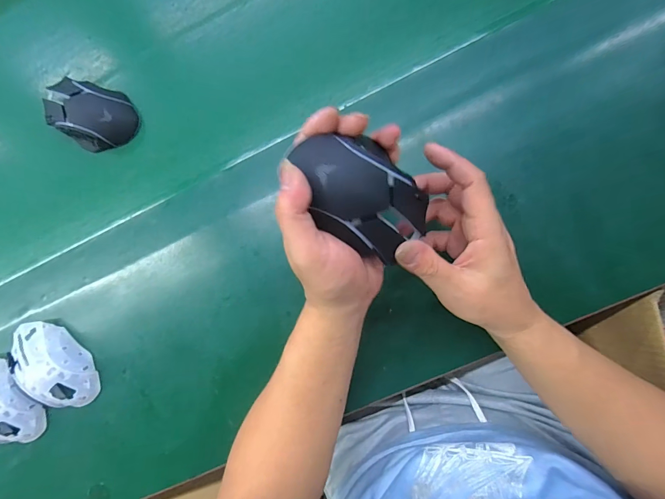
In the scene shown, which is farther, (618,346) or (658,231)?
(618,346)

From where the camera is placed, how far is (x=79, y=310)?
41.1 centimetres

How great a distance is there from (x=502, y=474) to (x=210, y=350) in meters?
0.312

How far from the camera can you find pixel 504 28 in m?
0.367

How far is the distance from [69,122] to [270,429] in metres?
0.406

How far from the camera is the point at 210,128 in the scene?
410 millimetres

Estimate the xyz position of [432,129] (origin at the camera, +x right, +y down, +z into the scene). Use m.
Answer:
(0.105, -0.127, 0.363)

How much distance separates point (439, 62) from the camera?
37.2 cm

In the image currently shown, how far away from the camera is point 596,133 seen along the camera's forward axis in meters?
0.354

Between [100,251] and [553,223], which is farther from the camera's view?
[100,251]

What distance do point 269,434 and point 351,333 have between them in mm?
113

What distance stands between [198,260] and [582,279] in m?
0.406

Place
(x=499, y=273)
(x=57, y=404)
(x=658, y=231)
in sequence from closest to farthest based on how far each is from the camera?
(x=499, y=273), (x=658, y=231), (x=57, y=404)

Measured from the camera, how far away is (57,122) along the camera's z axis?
39.9 cm

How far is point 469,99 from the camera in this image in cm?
36.4

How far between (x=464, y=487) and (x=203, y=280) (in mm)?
326

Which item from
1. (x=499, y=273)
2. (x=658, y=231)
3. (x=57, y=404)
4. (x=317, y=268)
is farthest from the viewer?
(x=57, y=404)

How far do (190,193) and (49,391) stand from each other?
0.267 m

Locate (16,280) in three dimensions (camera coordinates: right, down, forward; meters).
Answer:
(-0.379, 0.037, 0.412)

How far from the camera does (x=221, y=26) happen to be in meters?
0.411

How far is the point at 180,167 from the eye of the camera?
41.7 centimetres

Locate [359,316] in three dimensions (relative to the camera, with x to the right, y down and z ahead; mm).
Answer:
(22, 55, 280)

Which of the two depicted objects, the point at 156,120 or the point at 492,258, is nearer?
the point at 492,258
